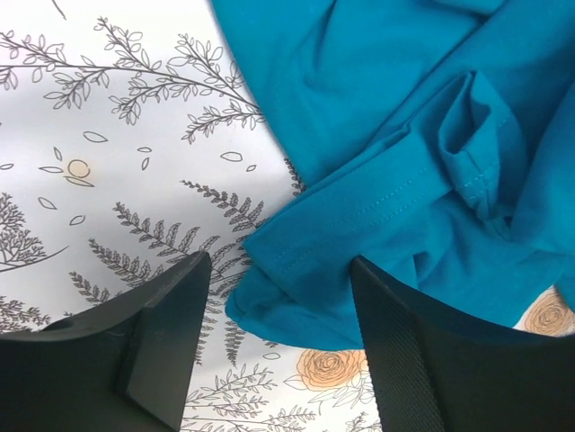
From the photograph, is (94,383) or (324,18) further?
(324,18)

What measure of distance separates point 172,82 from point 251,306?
0.098m

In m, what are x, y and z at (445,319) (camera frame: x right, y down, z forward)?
(0.037, 0.023, 0.079)

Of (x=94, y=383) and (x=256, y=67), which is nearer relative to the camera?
(x=94, y=383)

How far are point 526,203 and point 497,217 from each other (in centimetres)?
1.6

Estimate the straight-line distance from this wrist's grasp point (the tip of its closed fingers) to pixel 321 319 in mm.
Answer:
36

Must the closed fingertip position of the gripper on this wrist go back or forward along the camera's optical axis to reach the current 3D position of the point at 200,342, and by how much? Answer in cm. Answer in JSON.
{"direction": "forward", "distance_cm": 2.5}

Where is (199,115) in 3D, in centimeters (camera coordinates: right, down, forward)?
(-3.1, -4.0, 13.5)

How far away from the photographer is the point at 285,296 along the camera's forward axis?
6.23 inches

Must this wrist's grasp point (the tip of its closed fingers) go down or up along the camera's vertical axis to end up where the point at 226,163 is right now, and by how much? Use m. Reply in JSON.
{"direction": "up", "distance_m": 0.041}

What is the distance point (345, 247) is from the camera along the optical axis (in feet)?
0.472

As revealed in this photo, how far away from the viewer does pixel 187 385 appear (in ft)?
0.390

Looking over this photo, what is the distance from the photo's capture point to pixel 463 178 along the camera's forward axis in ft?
0.415

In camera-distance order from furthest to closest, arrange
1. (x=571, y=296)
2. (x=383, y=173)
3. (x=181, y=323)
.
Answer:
(x=571, y=296), (x=383, y=173), (x=181, y=323)

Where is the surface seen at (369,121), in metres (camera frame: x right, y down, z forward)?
(0.037, -0.041, 0.147)

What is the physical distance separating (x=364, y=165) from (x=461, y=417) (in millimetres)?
92

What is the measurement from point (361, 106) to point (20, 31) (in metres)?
0.123

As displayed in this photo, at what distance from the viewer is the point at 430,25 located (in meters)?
0.137

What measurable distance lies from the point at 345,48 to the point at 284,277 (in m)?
0.094

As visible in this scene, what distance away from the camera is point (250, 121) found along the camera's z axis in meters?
0.140

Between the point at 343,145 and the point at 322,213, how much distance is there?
31 millimetres

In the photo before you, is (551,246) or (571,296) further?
(571,296)

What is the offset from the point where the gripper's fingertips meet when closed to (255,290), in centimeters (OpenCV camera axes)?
(-1.0, 1.4, 0.8)

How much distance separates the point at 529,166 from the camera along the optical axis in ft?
0.430

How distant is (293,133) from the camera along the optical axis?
14.2cm

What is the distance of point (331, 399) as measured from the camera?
0.209 meters

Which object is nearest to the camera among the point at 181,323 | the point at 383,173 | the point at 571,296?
the point at 181,323
